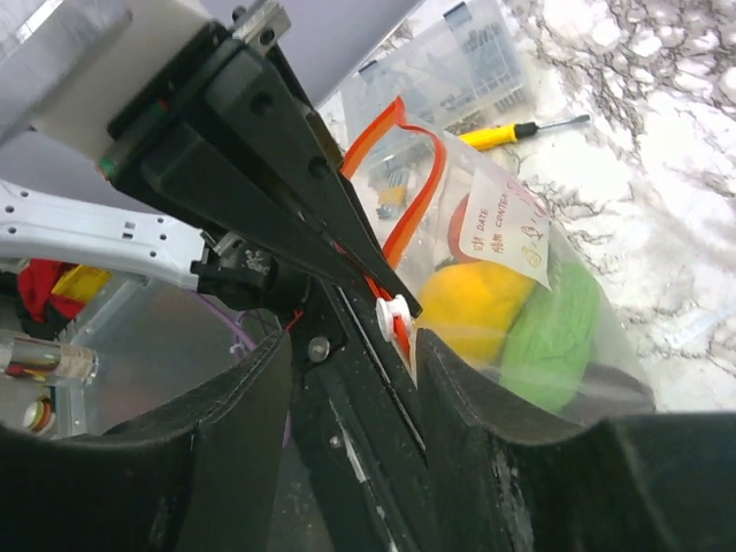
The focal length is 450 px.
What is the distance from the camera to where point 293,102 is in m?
0.15

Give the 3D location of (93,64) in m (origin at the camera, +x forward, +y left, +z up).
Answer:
(0.115, 0.071, 0.055)

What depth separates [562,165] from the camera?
1.382 ft

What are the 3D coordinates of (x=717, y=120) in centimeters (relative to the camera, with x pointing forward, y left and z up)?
(36.0, -27.9, 12.8)

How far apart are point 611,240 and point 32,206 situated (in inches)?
19.29

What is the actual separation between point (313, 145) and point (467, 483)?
12.4 centimetres

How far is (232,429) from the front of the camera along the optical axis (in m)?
0.08

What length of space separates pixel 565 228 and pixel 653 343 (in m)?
0.12

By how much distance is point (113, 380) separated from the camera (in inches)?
28.66

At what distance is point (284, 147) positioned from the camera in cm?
15.2

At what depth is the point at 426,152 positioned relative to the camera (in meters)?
0.51

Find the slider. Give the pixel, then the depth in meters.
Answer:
(395, 311), 0.191 meters

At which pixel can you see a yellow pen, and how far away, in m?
(507, 135), 0.446 m

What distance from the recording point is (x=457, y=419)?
76mm

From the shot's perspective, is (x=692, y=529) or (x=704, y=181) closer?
(x=692, y=529)

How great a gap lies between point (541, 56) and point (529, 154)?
116 mm

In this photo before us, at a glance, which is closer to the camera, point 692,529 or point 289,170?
point 692,529

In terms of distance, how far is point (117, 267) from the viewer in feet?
1.35

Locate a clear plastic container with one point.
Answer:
(459,68)

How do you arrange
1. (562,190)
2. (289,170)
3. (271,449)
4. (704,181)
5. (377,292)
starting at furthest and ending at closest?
(562,190) → (704,181) → (377,292) → (289,170) → (271,449)
